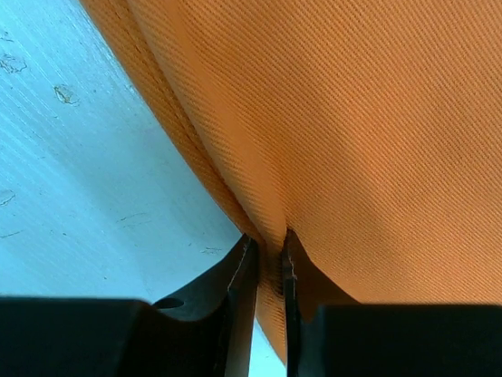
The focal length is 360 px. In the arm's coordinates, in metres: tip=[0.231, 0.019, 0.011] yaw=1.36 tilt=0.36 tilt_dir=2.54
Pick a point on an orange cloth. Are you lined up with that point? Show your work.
Orange cloth: at (385, 116)
Where the gripper would land: (270, 237)
Error right in the image ≈ 0.041 m
Error up in the image ≈ 0.053 m
Image right, in the arm's axes = (cos(yaw), sin(yaw)) = (cos(1.36), sin(1.36)) = (0.209, 0.978)
Image up, in the arm's axes = (-sin(yaw), cos(yaw)) = (-0.978, 0.209)
Move = error right × image right + error up × image up = 0.041 × (0.209, 0.978) + 0.053 × (-0.978, 0.209) = (-0.043, 0.051) m
New position = tip + move = (0.231, 0.019) + (-0.043, 0.051) = (0.188, 0.070) m
Distance to move = √((-0.043)² + 0.051²) = 0.067 m
Lined up (within 0.02 m)? 0.067 ≥ 0.02, so no
